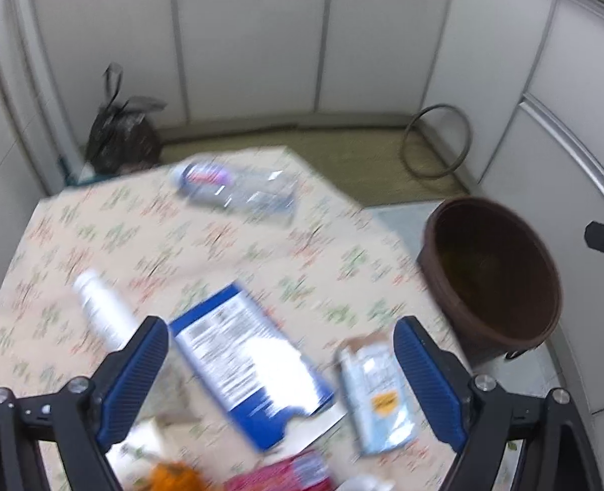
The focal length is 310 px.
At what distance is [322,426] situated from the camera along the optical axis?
25.9 centimetres

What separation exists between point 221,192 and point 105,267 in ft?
0.645

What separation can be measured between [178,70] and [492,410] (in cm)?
90.1

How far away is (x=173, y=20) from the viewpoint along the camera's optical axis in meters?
0.572

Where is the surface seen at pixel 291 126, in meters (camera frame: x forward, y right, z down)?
(0.954, -0.030, -0.387)

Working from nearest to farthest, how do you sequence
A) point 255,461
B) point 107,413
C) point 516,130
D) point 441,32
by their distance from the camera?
point 107,413
point 255,461
point 516,130
point 441,32

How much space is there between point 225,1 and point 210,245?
2.096ft

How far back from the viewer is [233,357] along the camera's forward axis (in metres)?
0.272

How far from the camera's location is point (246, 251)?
1.232 ft

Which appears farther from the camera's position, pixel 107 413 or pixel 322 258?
pixel 322 258

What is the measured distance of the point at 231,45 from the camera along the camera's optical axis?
0.679 meters

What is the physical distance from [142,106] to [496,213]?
81.2 centimetres

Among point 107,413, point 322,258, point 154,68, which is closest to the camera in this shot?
point 107,413

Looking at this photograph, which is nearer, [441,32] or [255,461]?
[255,461]

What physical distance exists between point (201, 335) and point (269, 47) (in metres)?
0.758

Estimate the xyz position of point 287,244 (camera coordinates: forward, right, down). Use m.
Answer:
(0.388, -0.019, -0.001)

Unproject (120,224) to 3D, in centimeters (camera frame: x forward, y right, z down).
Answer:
(37.4, -25.0, -2.8)

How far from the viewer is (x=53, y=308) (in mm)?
288

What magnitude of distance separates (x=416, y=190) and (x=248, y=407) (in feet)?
2.609

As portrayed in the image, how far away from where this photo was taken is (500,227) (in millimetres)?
452

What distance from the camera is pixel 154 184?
0.428 meters

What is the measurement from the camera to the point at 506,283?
0.476m

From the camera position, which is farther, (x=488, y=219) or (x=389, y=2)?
(x=389, y=2)
